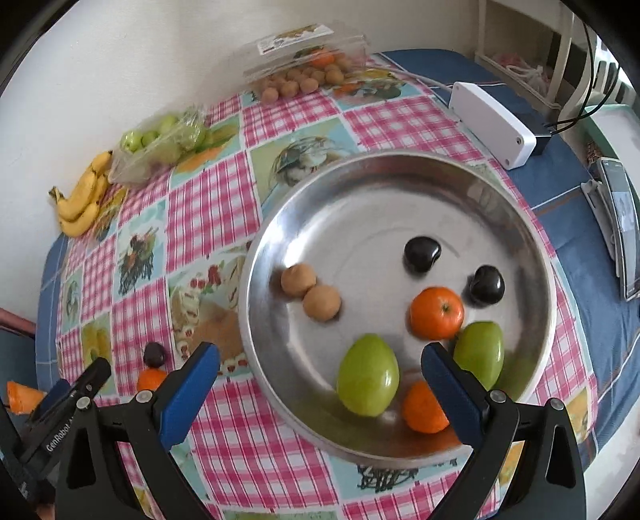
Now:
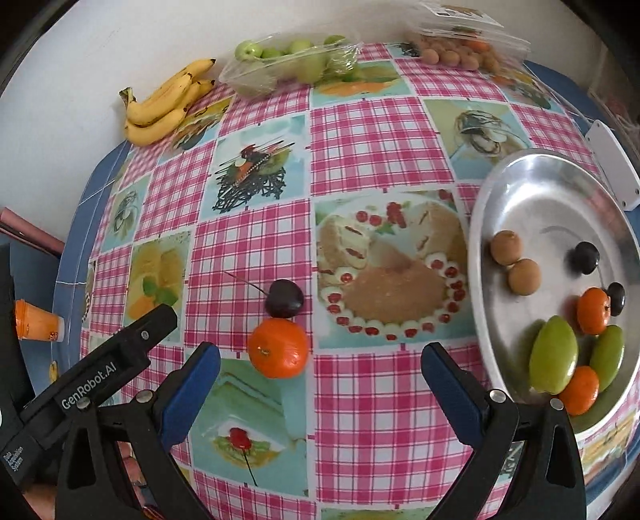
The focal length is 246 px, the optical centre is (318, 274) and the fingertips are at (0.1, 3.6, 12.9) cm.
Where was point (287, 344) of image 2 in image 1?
[152, 385]
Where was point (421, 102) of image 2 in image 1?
[247, 155]
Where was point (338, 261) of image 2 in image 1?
[183, 321]
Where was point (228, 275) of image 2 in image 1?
[131, 342]
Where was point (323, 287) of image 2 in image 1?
[177, 341]
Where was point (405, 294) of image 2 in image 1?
[224, 338]
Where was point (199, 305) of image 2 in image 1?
[121, 366]
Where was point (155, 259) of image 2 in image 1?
[94, 335]
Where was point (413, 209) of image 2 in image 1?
[225, 267]
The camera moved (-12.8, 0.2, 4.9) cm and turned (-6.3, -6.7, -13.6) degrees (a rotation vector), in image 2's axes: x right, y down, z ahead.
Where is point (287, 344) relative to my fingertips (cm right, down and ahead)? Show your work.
In image 1: (152, 385)
Lens distortion: too large to triangulate
Depth by eye ≈ 14.3 cm
Right of the camera ≈ -1.9 cm
Down from the camera ≈ 4.2 cm
From the fingertips = (right, down, depth) - fingertips = (-1.9, 4.2, 14.3) - (0.1, 3.6, 12.9) = (-2.0, 0.6, 1.4) cm
Between the fingers? maybe
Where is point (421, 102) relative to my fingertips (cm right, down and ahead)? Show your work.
In image 1: (247, 155)
Lens distortion: too large to triangulate
Depth by eye ≈ 20.2 cm
Right of the camera ≈ 11.1 cm
Down from the camera ≈ -18.8 cm
From the fingertips = (right, down, depth) - fingertips = (11.1, -18.8, 20.2) - (0.1, 3.6, 12.9) = (11.0, -22.4, 7.3) cm
Between the fingers? no
